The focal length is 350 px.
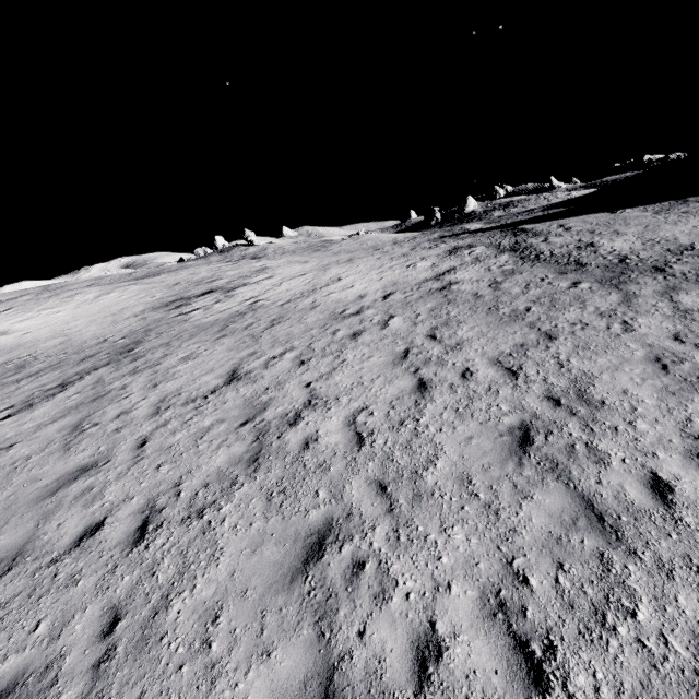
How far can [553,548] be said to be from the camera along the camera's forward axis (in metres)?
4.61

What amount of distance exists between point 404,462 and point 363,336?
5852 mm

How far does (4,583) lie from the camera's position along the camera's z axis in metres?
5.43

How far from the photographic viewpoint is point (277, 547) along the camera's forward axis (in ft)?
17.3

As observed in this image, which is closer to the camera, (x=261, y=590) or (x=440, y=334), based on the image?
(x=261, y=590)

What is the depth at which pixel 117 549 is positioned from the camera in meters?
5.68

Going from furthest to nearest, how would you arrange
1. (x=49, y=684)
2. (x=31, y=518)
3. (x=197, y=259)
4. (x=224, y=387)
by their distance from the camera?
(x=197, y=259)
(x=224, y=387)
(x=31, y=518)
(x=49, y=684)

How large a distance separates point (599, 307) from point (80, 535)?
13943mm

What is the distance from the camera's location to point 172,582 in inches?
198

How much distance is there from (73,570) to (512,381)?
8916 millimetres

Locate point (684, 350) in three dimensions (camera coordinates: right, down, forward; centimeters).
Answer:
(773, 1, 807)

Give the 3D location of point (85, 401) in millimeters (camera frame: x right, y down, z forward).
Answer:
(-7995, 1573, 10594)

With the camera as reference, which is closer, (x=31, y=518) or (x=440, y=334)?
(x=31, y=518)

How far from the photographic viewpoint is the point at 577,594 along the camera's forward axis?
4105 millimetres

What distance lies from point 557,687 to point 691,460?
4.20 m

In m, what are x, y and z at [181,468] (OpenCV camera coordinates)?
(-3.46, 2.45, 7.21)

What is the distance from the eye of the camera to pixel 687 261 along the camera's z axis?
1292 cm

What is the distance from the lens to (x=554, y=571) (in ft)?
14.3

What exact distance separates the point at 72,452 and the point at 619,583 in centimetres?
1063

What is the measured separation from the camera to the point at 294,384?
9.53 metres

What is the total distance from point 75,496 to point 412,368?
788 cm

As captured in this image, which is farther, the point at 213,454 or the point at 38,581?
the point at 213,454

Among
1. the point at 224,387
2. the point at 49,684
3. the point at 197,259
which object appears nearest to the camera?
the point at 49,684
